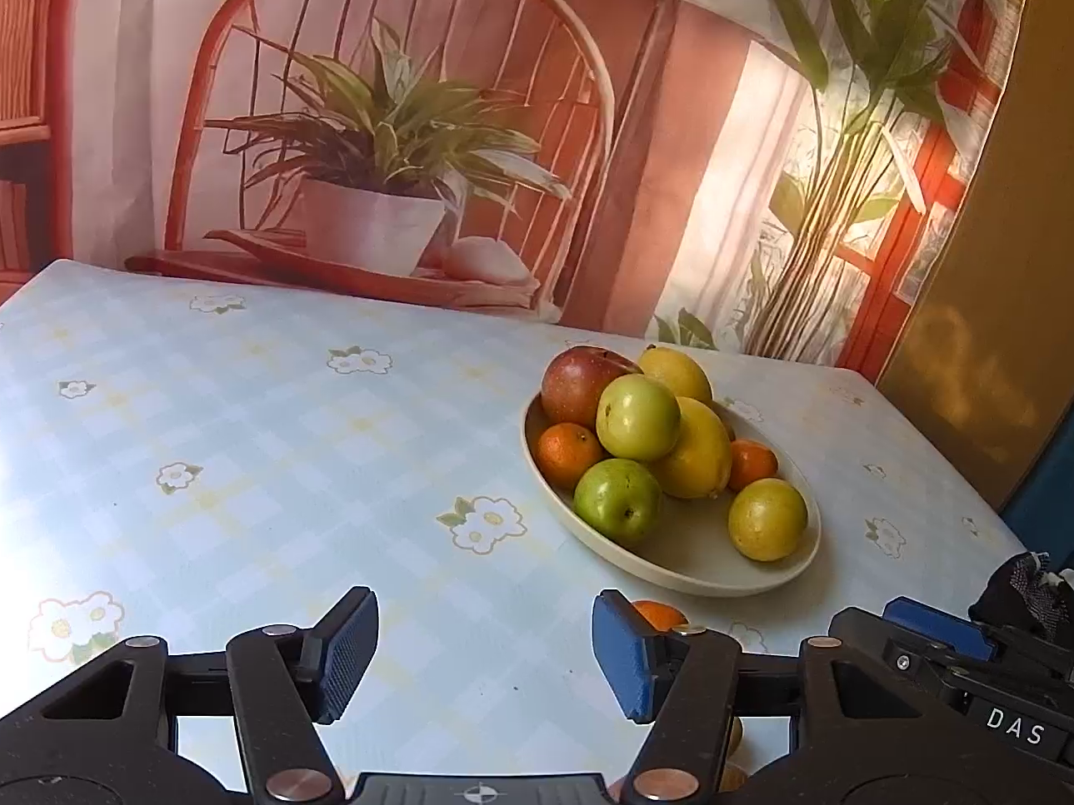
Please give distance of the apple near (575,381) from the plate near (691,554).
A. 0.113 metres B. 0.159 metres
A. 0.113 metres
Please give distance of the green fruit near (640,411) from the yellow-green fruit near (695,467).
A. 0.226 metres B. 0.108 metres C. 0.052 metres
C. 0.052 metres
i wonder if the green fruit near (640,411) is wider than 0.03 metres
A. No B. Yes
B. Yes
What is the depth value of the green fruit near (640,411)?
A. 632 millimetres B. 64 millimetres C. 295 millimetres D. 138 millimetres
C. 295 millimetres
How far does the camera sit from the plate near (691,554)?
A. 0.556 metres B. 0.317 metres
B. 0.317 metres
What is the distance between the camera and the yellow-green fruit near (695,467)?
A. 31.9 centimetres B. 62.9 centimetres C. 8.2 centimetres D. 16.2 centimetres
A. 31.9 centimetres
